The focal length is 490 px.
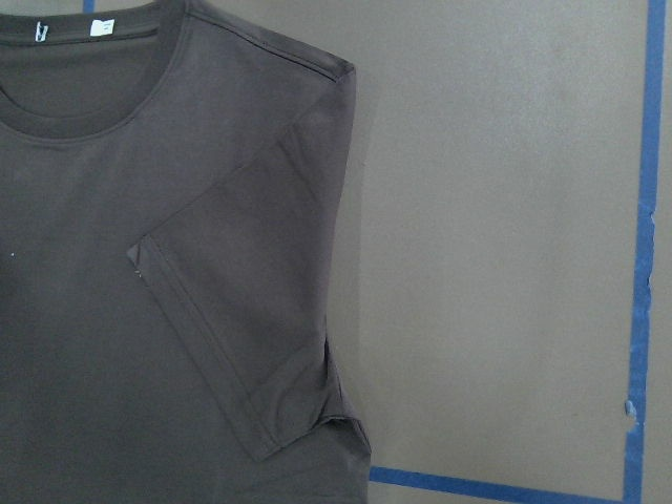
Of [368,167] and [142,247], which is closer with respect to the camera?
[368,167]

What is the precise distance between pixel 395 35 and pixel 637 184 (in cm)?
18.2

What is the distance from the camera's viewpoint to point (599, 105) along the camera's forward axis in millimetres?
303

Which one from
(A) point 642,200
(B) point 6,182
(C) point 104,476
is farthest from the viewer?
(B) point 6,182

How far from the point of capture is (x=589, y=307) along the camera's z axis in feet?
0.97

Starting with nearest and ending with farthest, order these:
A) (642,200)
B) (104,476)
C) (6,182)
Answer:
(642,200), (104,476), (6,182)

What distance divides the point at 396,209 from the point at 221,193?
4.87 inches

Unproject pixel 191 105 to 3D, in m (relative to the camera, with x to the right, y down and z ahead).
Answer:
(-0.106, -0.105, 0.352)

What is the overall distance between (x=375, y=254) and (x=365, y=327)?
48mm

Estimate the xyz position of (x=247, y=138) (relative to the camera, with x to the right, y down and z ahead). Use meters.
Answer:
(-0.063, -0.079, 0.342)

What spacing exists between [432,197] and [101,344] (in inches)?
10.07

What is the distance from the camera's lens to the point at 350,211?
327 mm

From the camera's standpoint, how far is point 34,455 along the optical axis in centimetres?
35.3

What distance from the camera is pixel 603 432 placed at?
289 mm

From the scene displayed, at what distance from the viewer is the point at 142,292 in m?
0.35

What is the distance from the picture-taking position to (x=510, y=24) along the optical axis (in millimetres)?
316

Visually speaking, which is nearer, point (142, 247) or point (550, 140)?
point (550, 140)

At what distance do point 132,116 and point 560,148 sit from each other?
29.9cm

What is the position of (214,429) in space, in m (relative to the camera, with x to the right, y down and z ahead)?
(-0.083, 0.122, 0.329)

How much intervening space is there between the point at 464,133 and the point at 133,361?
0.28 m

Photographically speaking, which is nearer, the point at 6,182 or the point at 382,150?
the point at 382,150

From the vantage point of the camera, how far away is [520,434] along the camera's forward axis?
0.30 metres

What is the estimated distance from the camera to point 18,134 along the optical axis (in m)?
0.38
